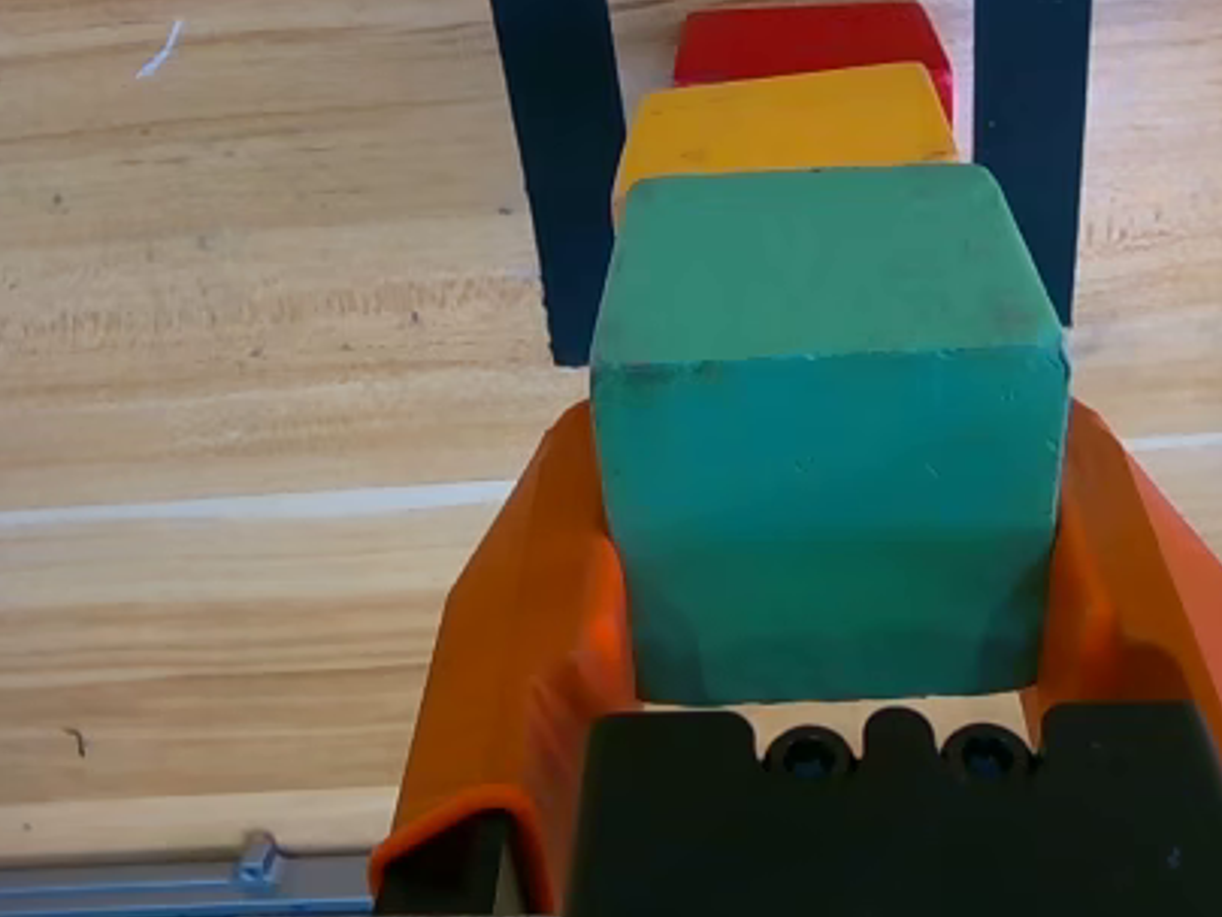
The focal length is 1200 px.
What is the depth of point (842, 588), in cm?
11.4
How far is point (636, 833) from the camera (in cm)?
7.2
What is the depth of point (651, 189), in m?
0.129
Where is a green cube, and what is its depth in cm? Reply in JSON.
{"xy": [821, 425], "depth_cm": 10.5}
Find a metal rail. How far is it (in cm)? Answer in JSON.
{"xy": [22, 903], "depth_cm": 30.8}
